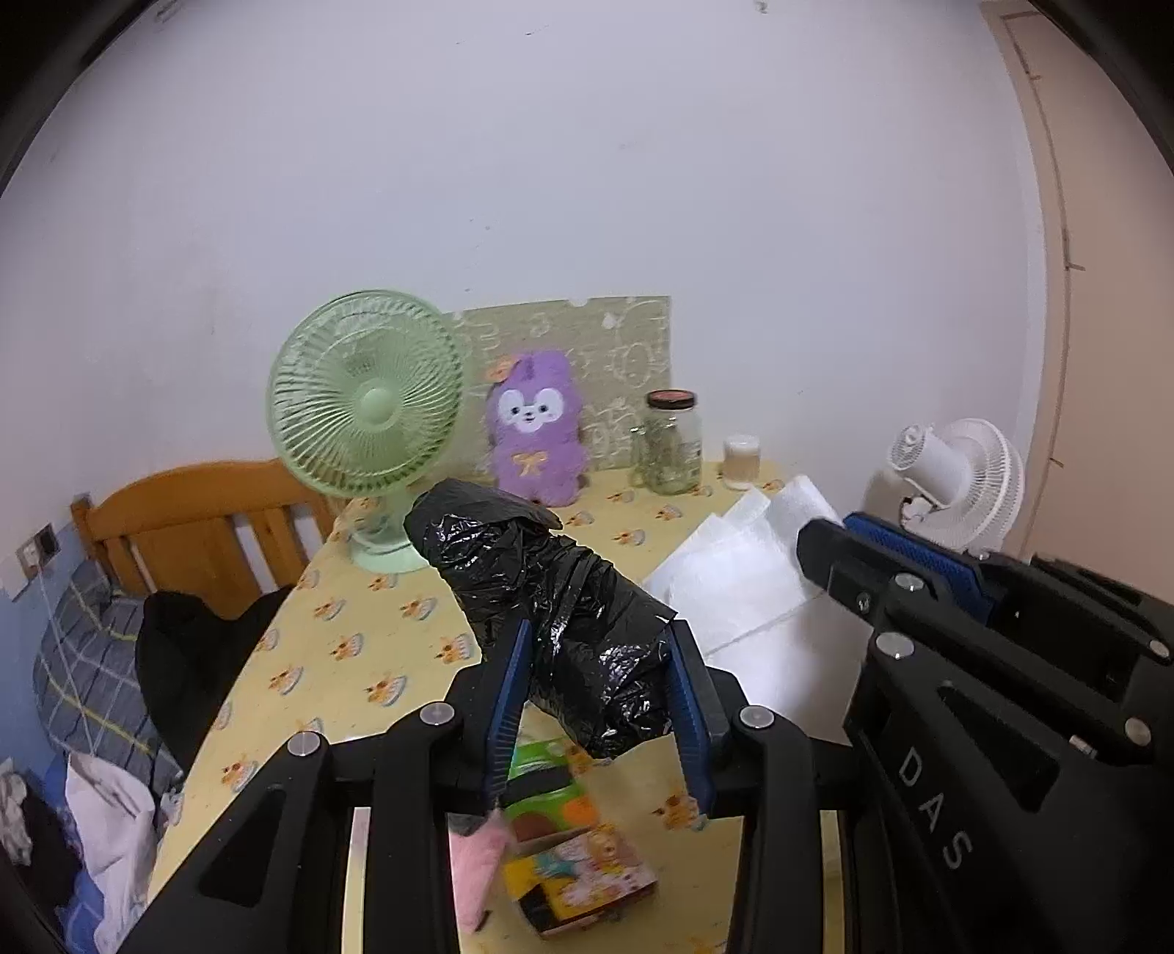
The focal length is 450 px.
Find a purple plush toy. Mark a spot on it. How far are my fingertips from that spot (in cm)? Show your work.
Where the fingertips would meet: pixel (590, 631), depth ≈ 13.1 cm
Purple plush toy: pixel (534, 434), depth ≈ 60.2 cm
Ahead = object depth − fingertip depth = 60.2 − 13.1 = 47.1 cm
Right of the fingertips ≈ -7.7 cm
Down from the fingertips ≈ -14.2 cm
Total distance = √(ahead² + right² + down²) = √(47.1² + (-7.7)² + (-14.2)²) = 49.8 cm
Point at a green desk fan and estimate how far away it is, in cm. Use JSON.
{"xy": [367, 412], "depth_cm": 38.2}
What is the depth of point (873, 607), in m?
0.087
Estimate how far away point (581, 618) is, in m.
0.120
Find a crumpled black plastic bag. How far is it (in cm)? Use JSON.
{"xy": [544, 588], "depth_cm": 12.4}
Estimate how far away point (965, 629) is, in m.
0.061
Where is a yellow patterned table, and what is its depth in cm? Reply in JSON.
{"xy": [367, 646], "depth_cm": 39.1}
